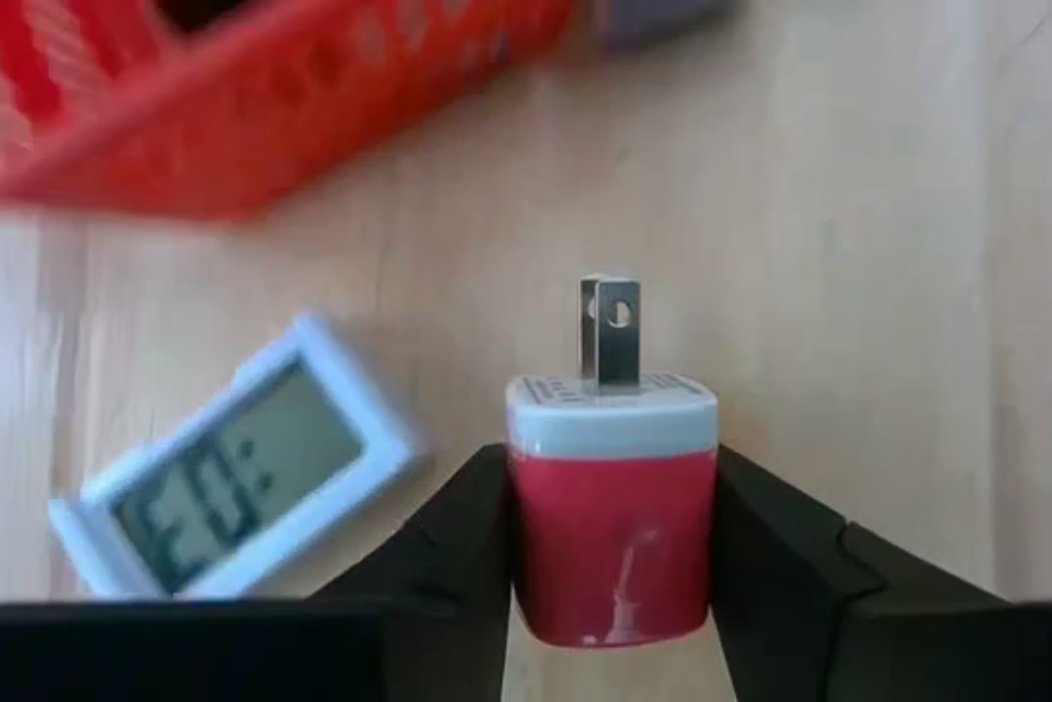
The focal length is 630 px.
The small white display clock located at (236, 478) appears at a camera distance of 11 centimetres.
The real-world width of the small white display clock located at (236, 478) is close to 3 centimetres.
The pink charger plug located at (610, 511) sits 8 centimetres from the camera.
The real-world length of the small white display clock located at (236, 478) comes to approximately 6 centimetres.
